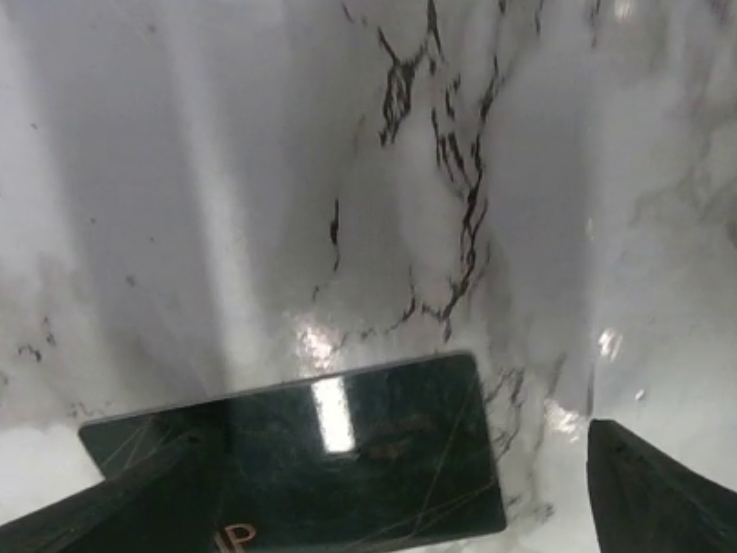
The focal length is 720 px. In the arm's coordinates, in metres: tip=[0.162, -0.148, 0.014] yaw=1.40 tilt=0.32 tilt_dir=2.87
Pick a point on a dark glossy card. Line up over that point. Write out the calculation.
Dark glossy card: pixel (337, 452)
Where the gripper would land: (405, 424)
Offset right in the picture ≈ -0.015 m
Offset up in the picture ≈ -0.007 m
Picture right, in the arm's axes = (cos(yaw), sin(yaw)) = (cos(1.40), sin(1.40)) = (0.170, 0.985)
Picture up, in the arm's axes = (-sin(yaw), cos(yaw)) = (-0.985, 0.170)
Move = offset right · picture right + offset up · picture up = -0.015 · (0.170, 0.985) + (-0.007) · (-0.985, 0.170) = (0.004, -0.016) m
Target = tip + move = (0.162, -0.148) + (0.004, -0.016) = (0.166, -0.164) m
Length of the move = √(0.004² + (-0.016)²) = 0.016 m
Lined up before moving (within 0.02 m)? 0.016 < 0.02, so yes
